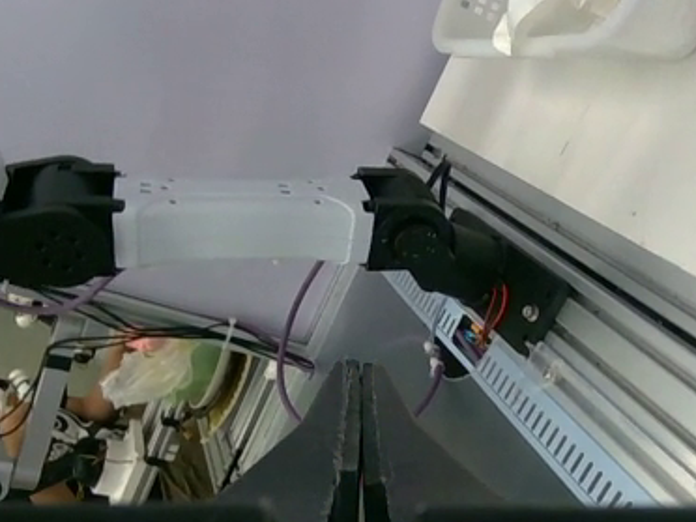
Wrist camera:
Is the distance from the camera to the spot at (281, 126) smaller than the distance from the camera to the spot at (348, 440)?
(A) No
(B) Yes
=> A
How far does the spot at (487, 178) lie from the point of view of this shot?
(A) 154.3 centimeters
(B) 73.7 centimeters
=> B
The spot at (70, 85) and the spot at (655, 290): which is further from the camera?
(A) the spot at (655, 290)
(B) the spot at (70, 85)
=> B
Between the spot at (558, 120) and the spot at (326, 193), which is at greater depth?
(A) the spot at (558, 120)
(B) the spot at (326, 193)
=> A
Taking depth into account, what's the distance between the spot at (326, 193) and the spot at (348, 440)?
(A) 68.5 centimeters
(B) 45.4 centimeters
=> B
